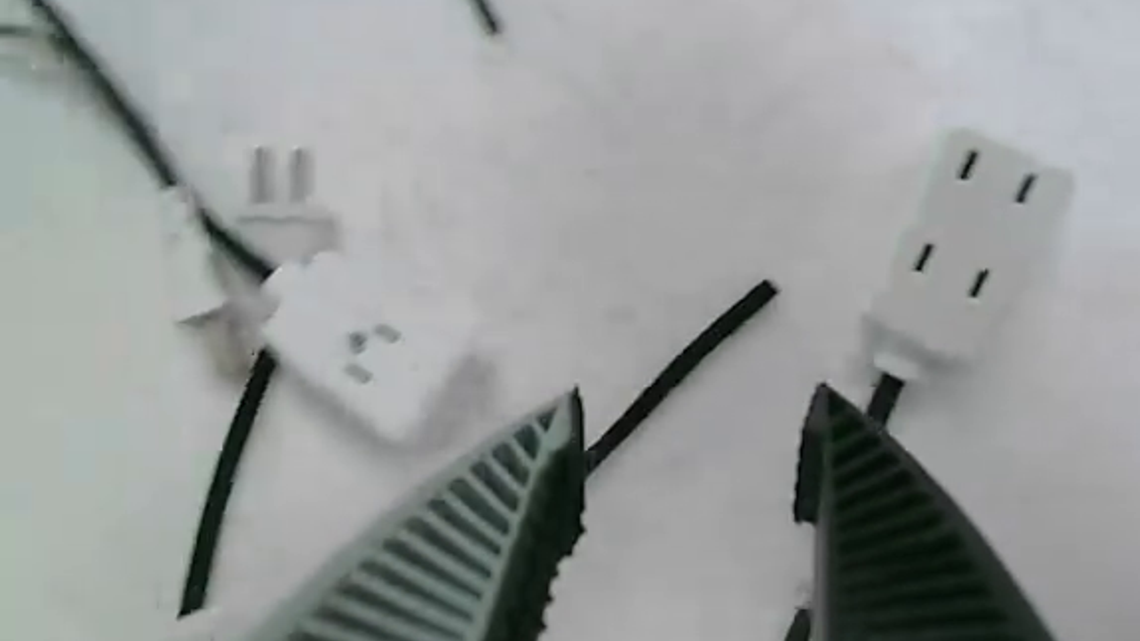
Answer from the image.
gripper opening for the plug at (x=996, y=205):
2.6 centimetres
